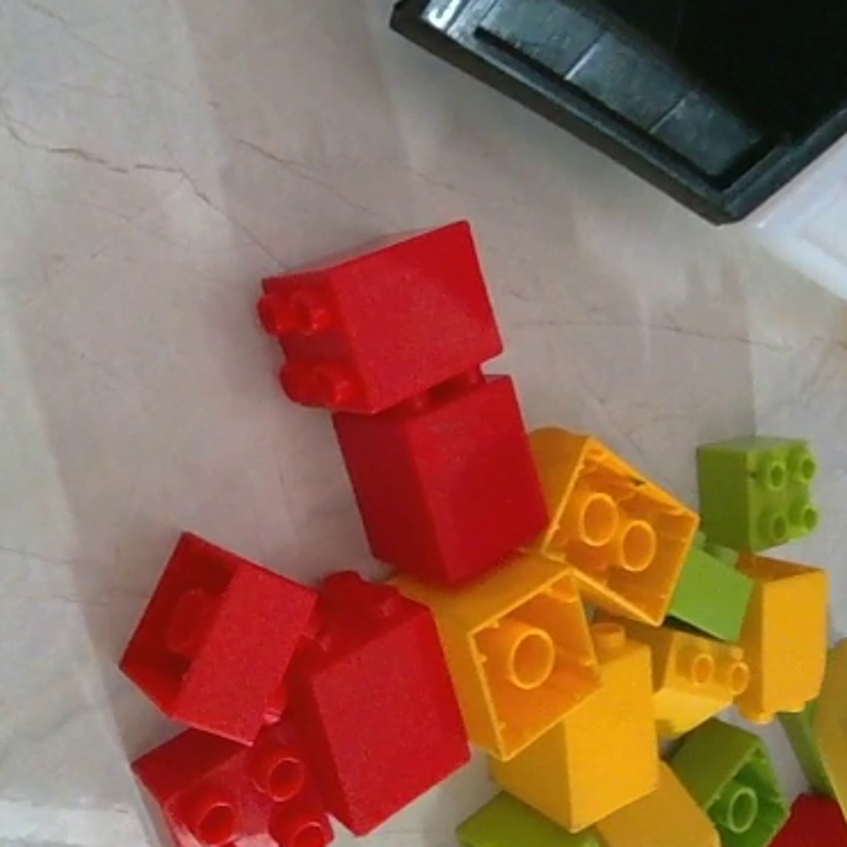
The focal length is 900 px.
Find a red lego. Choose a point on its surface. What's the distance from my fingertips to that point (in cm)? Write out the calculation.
Where the fingertips would meet: pixel (368, 689), depth ≈ 9.3 cm
Red lego: pixel (382, 323), depth ≈ 18.7 cm
Ahead = object depth − fingertip depth = 18.7 − 9.3 = 9.4 cm
Right of the fingertips ≈ 0.4 cm
Down from the fingertips ≈ -4.1 cm
Straight-line distance = √(ahead² + right² + down²) = √(9.4² + 0.4² + (-4.1)²) = 10.3 cm
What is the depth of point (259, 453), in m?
0.21
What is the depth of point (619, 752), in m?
0.22
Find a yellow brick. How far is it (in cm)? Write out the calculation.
Pixel: (594, 763)
Opposite edges: (542, 814), (650, 680)
Span in the image = √((650 − 542)² + (814 − 680)²) = 172 px
Real span ≈ 4.3 cm
Depth = focal length × real span / span in the image = 900 × 4.3 / 172 = 22.5 cm
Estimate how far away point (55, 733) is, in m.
0.18
